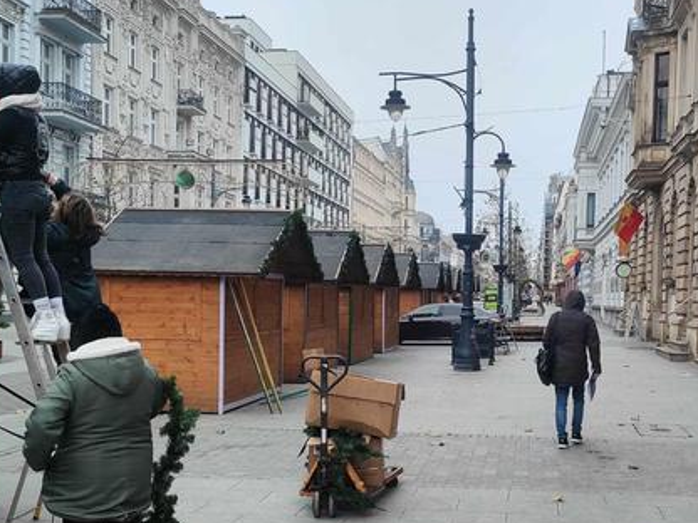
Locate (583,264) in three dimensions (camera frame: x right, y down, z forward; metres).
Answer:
(19.06, 0.19, 71.29)

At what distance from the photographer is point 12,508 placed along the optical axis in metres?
6.02

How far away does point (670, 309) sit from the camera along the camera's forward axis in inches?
1029

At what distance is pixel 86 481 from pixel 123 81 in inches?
1761

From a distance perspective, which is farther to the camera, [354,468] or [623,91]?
[623,91]

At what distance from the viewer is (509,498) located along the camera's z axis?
7.31 m

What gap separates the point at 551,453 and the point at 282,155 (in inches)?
2651

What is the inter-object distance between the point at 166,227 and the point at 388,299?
42.9 feet

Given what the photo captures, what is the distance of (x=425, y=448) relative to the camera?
31.9 feet

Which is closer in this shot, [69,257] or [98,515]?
[98,515]

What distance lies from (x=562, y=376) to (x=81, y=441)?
22.8 ft

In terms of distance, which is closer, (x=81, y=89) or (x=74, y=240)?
(x=74, y=240)

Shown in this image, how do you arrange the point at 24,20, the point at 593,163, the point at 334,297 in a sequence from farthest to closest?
the point at 593,163, the point at 24,20, the point at 334,297

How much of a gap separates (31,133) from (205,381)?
7622 millimetres

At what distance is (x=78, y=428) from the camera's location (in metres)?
4.09

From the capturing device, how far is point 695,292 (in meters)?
22.4

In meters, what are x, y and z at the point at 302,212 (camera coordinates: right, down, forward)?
(-0.72, -0.77, 14.15)

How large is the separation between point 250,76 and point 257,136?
460 cm

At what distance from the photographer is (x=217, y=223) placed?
44.8ft

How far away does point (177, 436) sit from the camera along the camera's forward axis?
465cm

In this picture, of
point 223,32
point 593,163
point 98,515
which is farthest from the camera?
point 593,163

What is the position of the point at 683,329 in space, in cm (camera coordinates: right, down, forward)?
(923, 186, 2386)

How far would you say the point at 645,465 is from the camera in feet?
28.7
